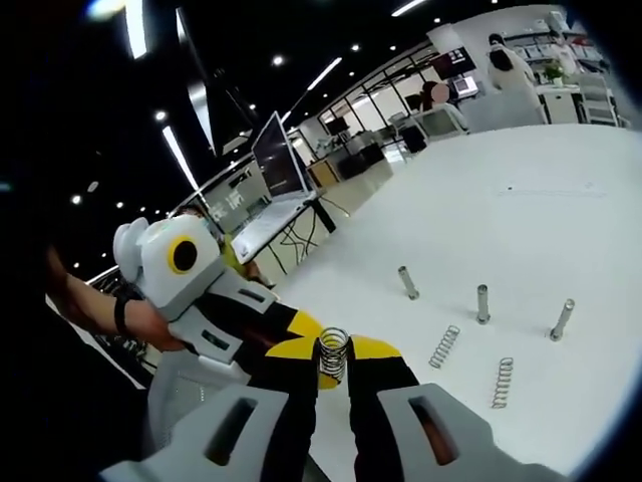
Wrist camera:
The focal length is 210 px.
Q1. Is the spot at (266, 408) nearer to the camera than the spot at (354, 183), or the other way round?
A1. the spot at (266, 408)

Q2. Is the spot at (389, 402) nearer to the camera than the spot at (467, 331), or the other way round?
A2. the spot at (389, 402)

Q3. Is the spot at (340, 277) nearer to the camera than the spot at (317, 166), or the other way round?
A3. the spot at (340, 277)

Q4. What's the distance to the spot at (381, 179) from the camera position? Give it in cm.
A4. ~362.9 cm

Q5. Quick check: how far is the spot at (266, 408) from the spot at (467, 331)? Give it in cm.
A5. ~24.3 cm

